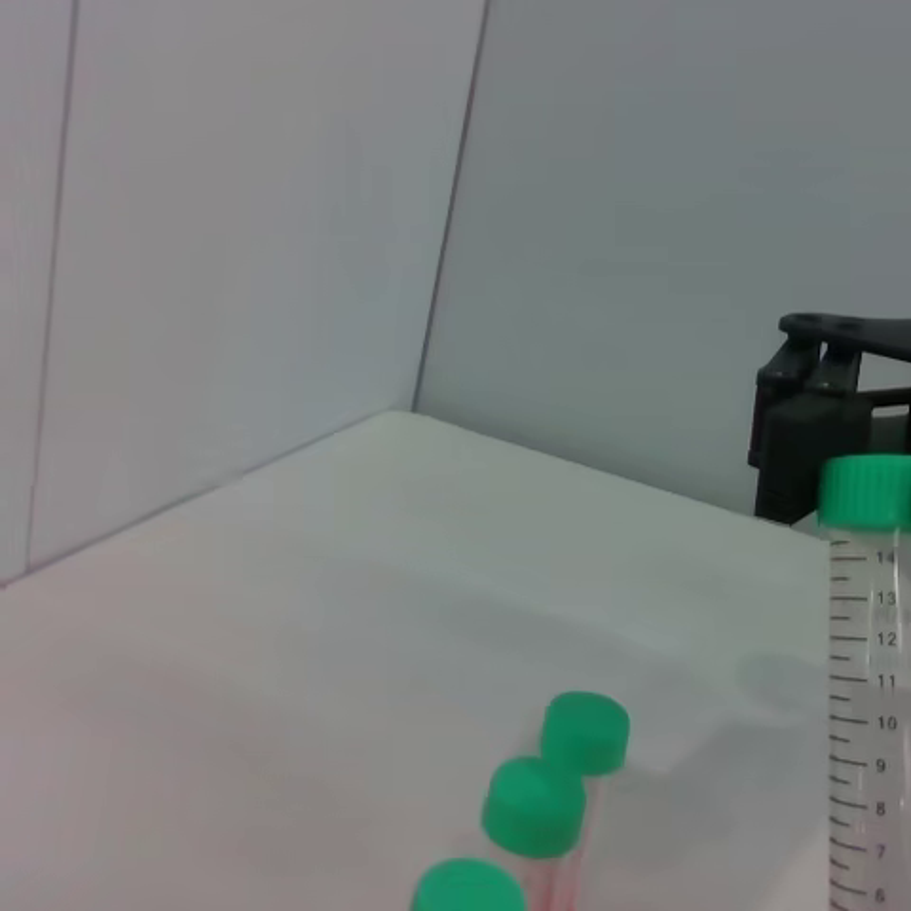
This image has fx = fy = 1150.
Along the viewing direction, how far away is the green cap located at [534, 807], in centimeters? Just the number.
23.2
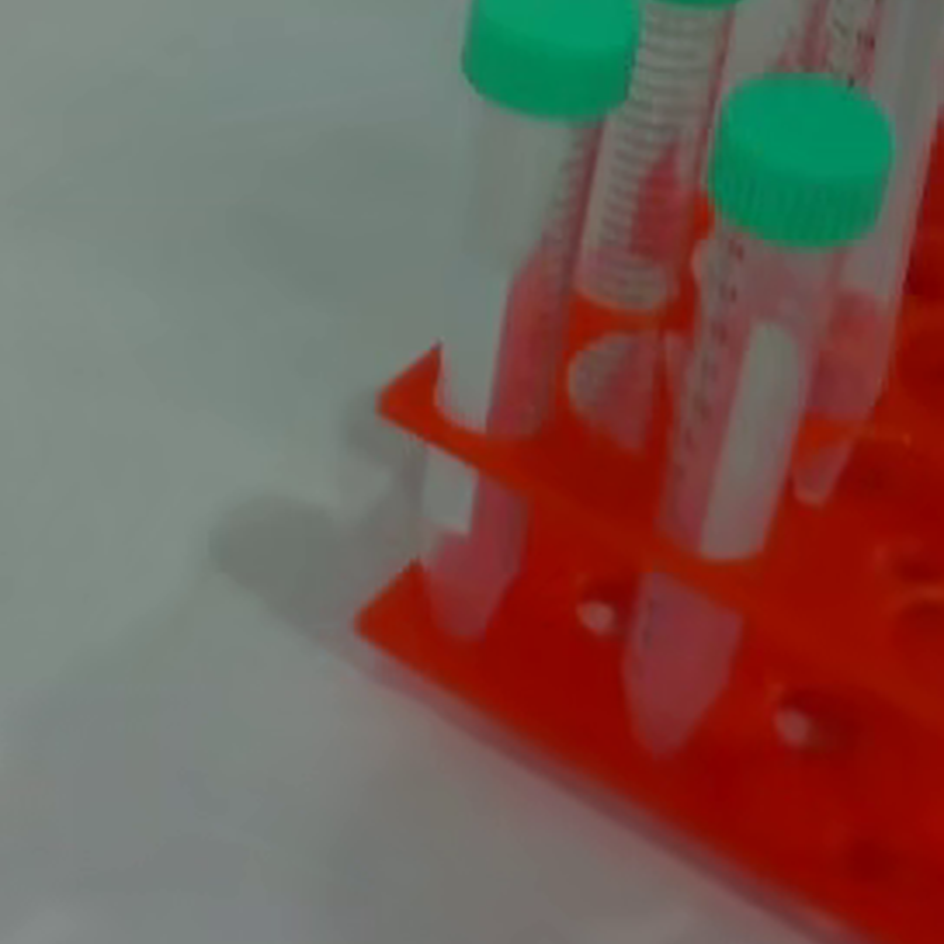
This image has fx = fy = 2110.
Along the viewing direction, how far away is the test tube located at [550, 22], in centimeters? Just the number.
24.8
